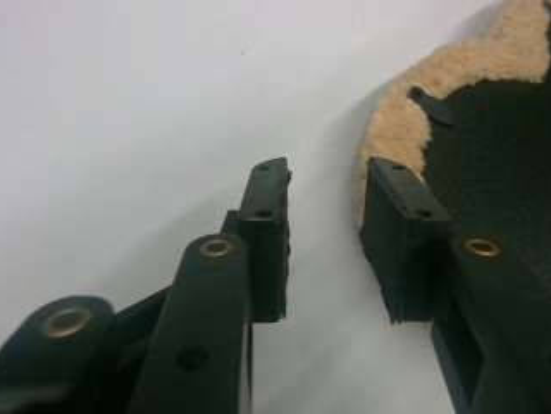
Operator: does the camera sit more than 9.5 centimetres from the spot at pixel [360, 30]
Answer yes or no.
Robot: Yes.
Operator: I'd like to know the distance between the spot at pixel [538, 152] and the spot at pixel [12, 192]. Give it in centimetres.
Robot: 19.4 centimetres.
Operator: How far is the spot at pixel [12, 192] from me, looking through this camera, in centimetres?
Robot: 14.0 centimetres.
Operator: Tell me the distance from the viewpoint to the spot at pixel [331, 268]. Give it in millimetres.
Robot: 140 millimetres.
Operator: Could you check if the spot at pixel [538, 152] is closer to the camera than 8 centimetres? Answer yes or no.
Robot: No.
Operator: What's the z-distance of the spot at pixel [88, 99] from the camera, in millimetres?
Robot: 157 millimetres.
